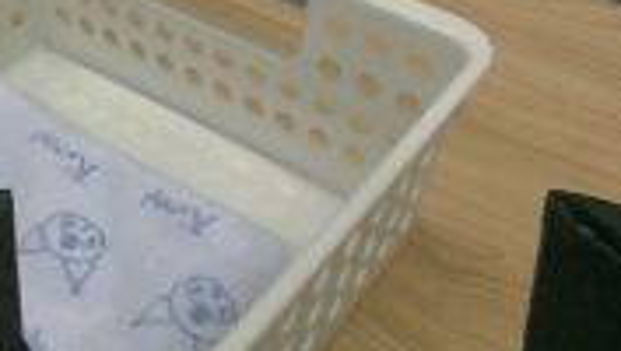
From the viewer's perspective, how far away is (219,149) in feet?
0.998

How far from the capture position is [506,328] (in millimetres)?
259

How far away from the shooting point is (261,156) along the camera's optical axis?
11.91 inches

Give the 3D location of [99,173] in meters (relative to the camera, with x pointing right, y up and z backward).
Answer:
(-0.070, 0.001, -0.247)

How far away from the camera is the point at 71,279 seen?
0.221m

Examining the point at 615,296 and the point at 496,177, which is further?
the point at 496,177

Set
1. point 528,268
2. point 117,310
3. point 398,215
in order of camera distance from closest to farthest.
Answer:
point 117,310
point 398,215
point 528,268

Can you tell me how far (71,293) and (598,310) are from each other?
16.5cm

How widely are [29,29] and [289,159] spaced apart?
13.7 centimetres

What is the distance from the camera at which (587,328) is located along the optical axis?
90 millimetres

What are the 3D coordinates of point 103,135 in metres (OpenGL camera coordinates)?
(-0.085, 0.017, -0.305)

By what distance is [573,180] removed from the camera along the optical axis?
310 millimetres

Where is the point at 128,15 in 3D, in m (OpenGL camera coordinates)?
(-0.074, 0.065, -0.305)

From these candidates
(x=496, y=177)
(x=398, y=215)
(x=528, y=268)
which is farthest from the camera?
(x=496, y=177)

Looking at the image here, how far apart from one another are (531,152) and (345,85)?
9.8cm

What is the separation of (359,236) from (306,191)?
87 mm

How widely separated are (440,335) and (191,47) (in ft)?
0.460

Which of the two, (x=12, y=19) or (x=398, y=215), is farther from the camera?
(x=12, y=19)

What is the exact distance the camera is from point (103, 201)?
0.786ft

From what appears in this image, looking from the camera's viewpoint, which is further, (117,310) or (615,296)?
(117,310)

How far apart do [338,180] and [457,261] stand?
51mm

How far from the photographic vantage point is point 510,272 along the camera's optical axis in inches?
10.85

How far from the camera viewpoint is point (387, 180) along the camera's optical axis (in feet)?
0.611
